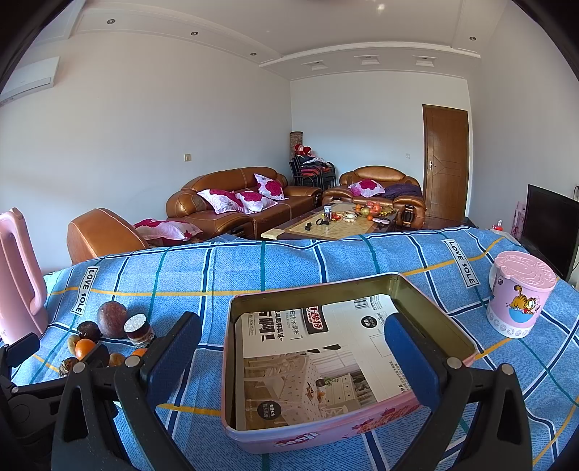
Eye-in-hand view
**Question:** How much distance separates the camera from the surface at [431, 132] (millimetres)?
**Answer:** ~3018 mm

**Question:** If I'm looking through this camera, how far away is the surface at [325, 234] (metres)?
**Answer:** ~1.477 m

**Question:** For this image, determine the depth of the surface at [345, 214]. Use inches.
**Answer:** ~73.1 in

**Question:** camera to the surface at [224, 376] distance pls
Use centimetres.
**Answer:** ~13.3 cm

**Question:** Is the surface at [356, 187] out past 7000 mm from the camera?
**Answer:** no

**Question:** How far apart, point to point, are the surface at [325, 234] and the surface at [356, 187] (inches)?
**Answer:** ~82.1 in

